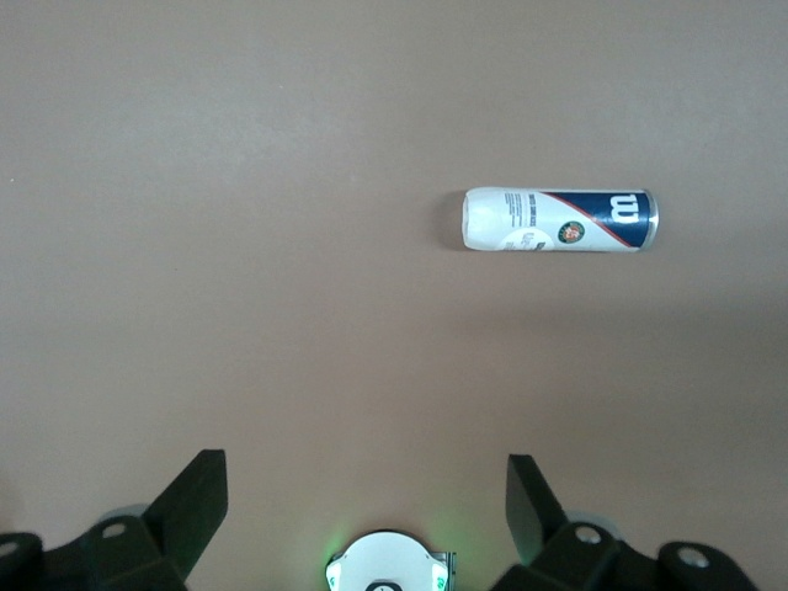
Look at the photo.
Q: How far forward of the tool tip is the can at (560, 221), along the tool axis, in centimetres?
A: 38.8 cm from the fingertips.
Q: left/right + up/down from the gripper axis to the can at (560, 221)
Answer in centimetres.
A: It's 19.4 cm to the right and 11.9 cm up.
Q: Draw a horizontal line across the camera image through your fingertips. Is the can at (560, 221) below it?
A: No.
